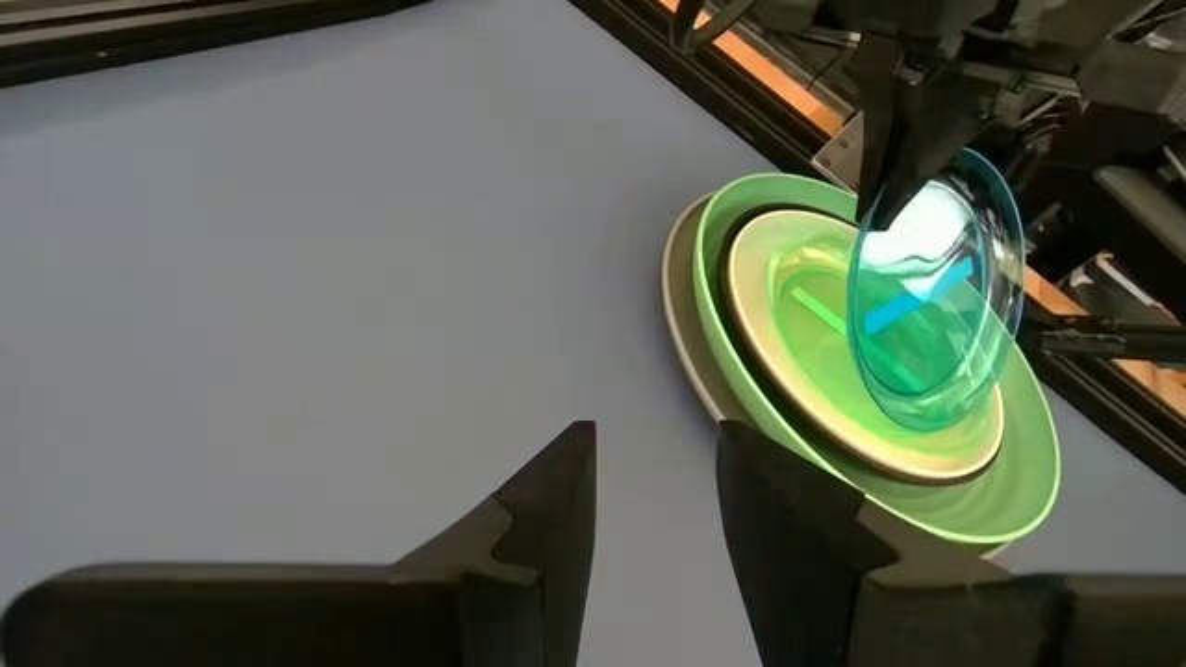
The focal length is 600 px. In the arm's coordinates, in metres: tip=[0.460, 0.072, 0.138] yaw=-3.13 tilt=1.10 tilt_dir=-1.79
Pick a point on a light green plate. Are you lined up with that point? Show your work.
Light green plate: at (1010, 486)
Where the gripper would land, going straight down: (461, 633)
Offset right in the image ≈ 0.284 m
Offset up in the image ≈ 0.095 m
Image right, in the arm's axes = (cos(yaw), sin(yaw)) = (cos(-3.13), sin(-3.13)) = (-1.000, -0.012)
Image up, in the arm's axes = (-sin(yaw), cos(yaw)) = (0.012, -1.000)
Move = offset right · image right + offset up · image up = 0.284 · (-1.000, -0.012) + 0.095 · (0.012, -1.000) = (-0.283, -0.098) m
Target = tip + move = (0.460, 0.072) + (-0.283, -0.098) = (0.177, -0.026) m
Distance to move = √((-0.283)² + (-0.098)²) = 0.299 m
Lined up (within 0.02 m)? 0.299 ≥ 0.02, so no
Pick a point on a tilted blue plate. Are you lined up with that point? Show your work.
Tilted blue plate: at (931, 286)
Where the gripper would land, going straight down: (461, 633)
Offset right in the image ≈ 0.210 m
Offset up in the image ≈ 0.177 m
Image right, in the arm's axes = (cos(yaw), sin(yaw)) = (cos(-3.13), sin(-3.13)) = (-1.000, -0.012)
Image up, in the arm's axes = (-sin(yaw), cos(yaw)) = (0.012, -1.000)
Move = offset right · image right + offset up · image up = 0.210 · (-1.000, -0.012) + 0.177 · (0.012, -1.000) = (-0.208, -0.180) m
Target = tip + move = (0.460, 0.072) + (-0.208, -0.180) = (0.252, -0.108) m
Distance to move = √((-0.208)² + (-0.180)²) = 0.275 m
Lined up (within 0.02 m)? 0.275 ≥ 0.02, so no
